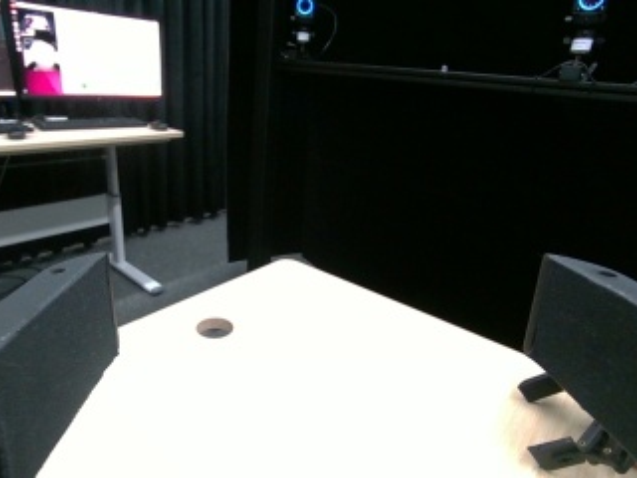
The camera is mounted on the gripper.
<question>When you look at this photo, can you tell me which of the two, the surface at (128,78) or the surface at (20,64), is positioned farther away from the camera that took it?</question>
<answer>the surface at (128,78)</answer>
<question>Where in the image do you see a desk, and how far from the camera (in inches)? (Use absent if it's out of view.)</question>
<answer>(10,146), 52.4 inches</answer>
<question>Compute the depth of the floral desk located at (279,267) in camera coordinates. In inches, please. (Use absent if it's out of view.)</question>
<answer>absent</answer>
